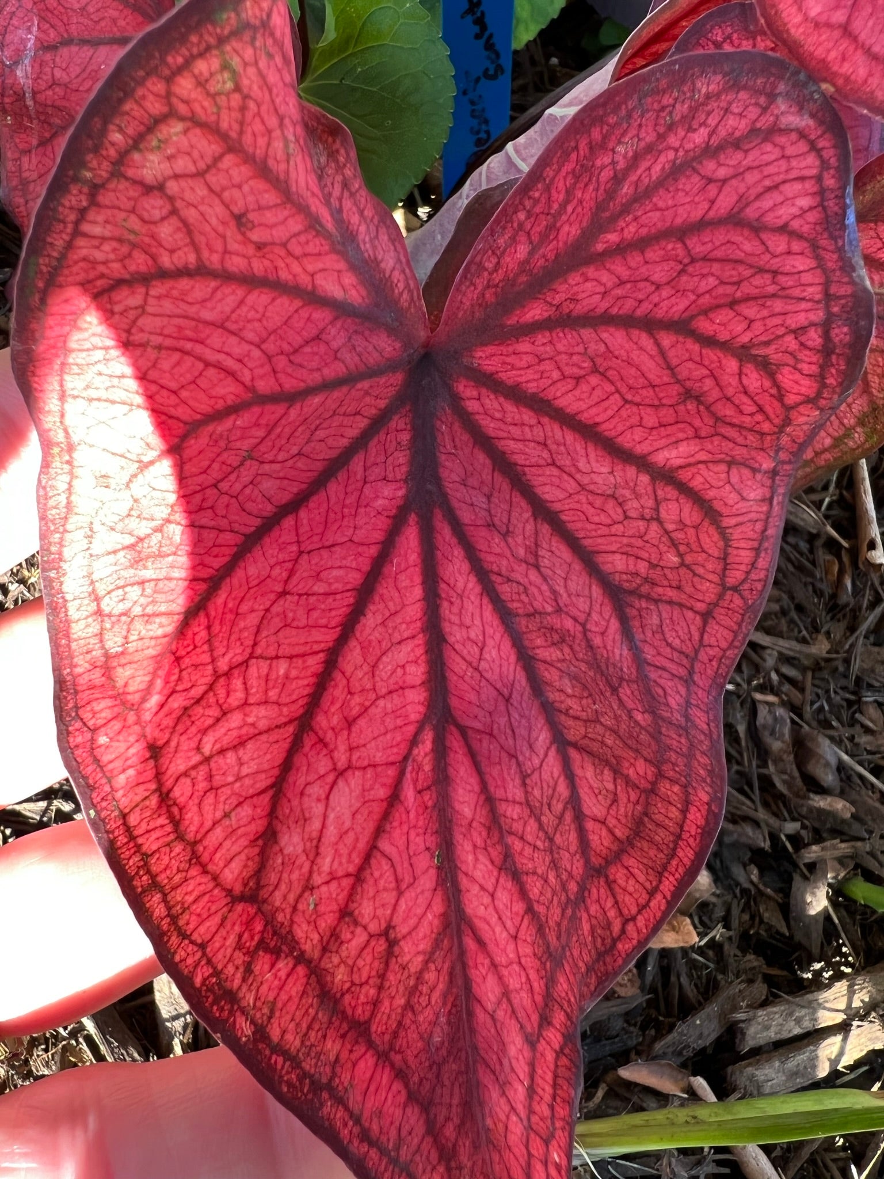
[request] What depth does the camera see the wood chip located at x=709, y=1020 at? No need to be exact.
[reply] Approx. 22 cm.
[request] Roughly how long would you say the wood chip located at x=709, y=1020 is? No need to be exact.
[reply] Approx. 2 cm.
